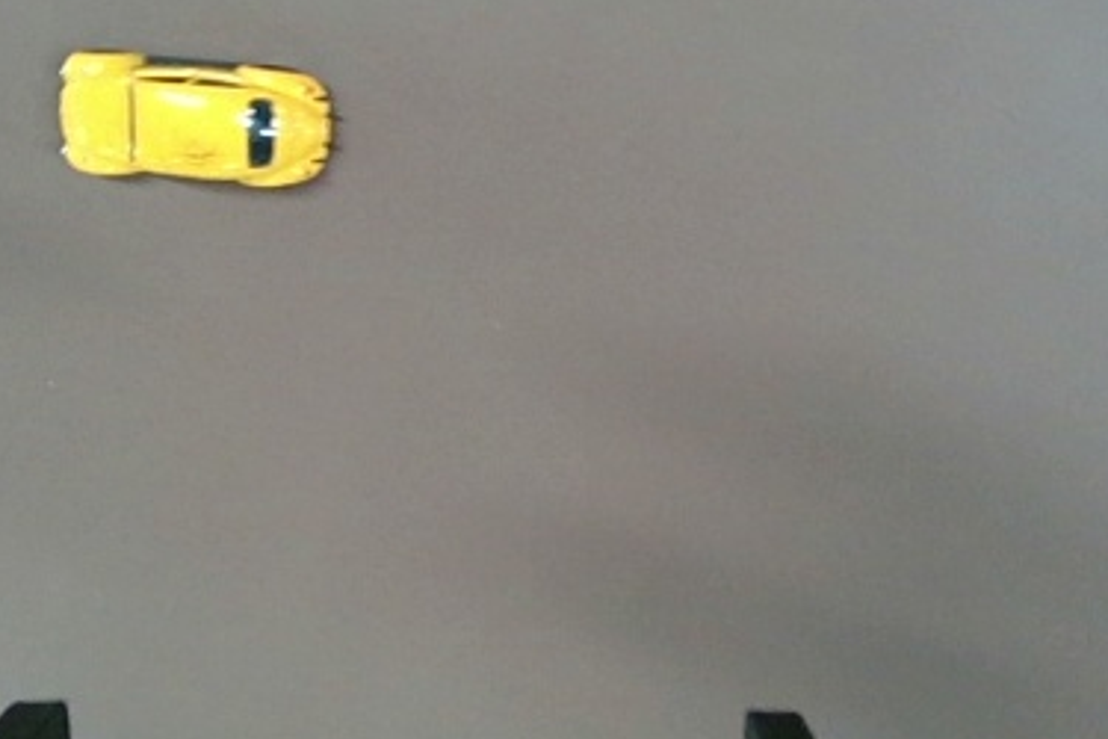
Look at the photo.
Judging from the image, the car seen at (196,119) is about 10.3 cm long.
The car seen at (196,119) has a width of 4.3 cm.
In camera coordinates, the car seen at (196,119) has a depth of 42.3 cm.
